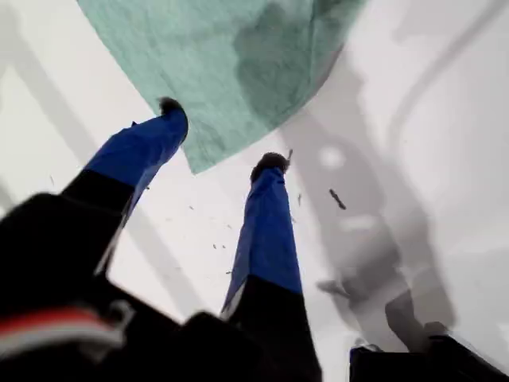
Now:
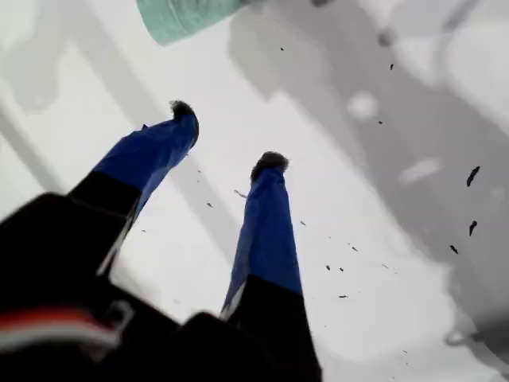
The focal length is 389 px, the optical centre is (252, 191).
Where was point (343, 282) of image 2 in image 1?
[224, 248]
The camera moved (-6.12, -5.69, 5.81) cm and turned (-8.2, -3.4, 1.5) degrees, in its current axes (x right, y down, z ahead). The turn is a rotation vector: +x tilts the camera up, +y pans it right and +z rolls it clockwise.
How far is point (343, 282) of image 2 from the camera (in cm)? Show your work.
In image 1: (224, 248)
Lens distortion: small
Without the rotation = (224, 248) rotated by (8.2, 3.4, -1.5) degrees = (248, 192)
Parallax in x = 248 - 343 = -95 px
Pixels from centre = 248 - 252 = -4 px
Depth = (focal length * move right - pixels from centre * move ahead) / parallax = (389 * (-6.12) - (-4) * 5.81) / (-95) = (-2380.68 - (-23.24)) / (-95) = -2357.44 / (-95) = 24.8 cm
